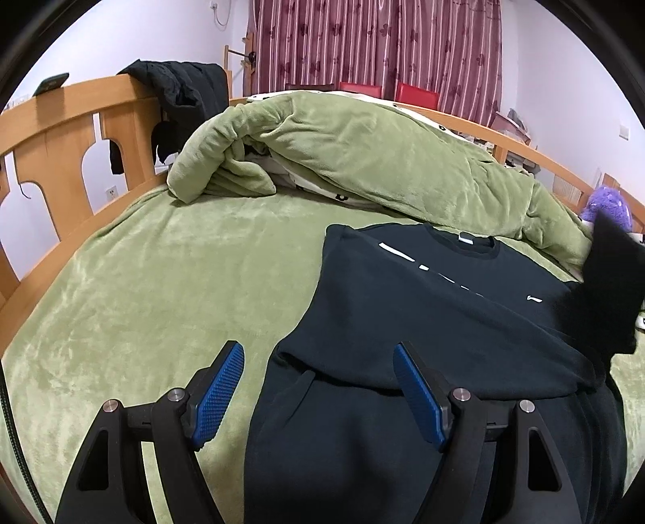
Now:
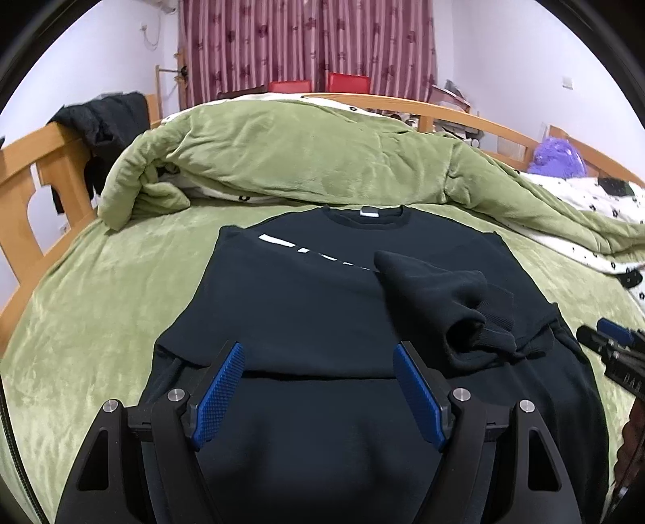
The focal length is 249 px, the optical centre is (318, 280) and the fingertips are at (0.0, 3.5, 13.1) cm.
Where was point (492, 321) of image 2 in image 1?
[558, 356]
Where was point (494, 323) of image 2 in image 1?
[559, 358]
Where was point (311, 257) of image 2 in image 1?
[431, 276]
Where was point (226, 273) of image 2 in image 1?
[353, 279]
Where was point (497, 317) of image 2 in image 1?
[563, 354]
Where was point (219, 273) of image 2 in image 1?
[343, 277]
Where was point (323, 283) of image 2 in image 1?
[447, 305]
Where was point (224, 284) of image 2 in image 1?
[354, 291]
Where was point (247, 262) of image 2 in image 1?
[376, 271]
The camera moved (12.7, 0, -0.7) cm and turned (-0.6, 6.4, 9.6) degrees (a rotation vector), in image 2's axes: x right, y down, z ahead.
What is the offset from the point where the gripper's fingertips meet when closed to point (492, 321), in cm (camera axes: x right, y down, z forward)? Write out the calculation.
In image 1: (558, 356)
Lens distortion: too large to triangulate
Depth by eye: about 22.1 cm
Right of the camera: about 19.0 cm
Down from the camera: about 4.5 cm
From the fingertips = (right, down, depth) - fingertips = (19.0, 4.5, 22.1) - (0.0, 3.5, 13.1) = (19.0, 1.0, 9.0) cm
Between the fingers? no
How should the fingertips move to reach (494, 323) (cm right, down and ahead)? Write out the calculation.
In image 1: (559, 358)
Lens distortion: too large to triangulate
Depth by eye: about 22.0 cm
Right of the camera: about 19.4 cm
Down from the camera: about 4.7 cm
From the fingertips = (right, down, depth) - fingertips = (19.4, 4.7, 22.0) - (0.0, 3.5, 13.1) = (19.4, 1.2, 8.9) cm
Between the fingers? no
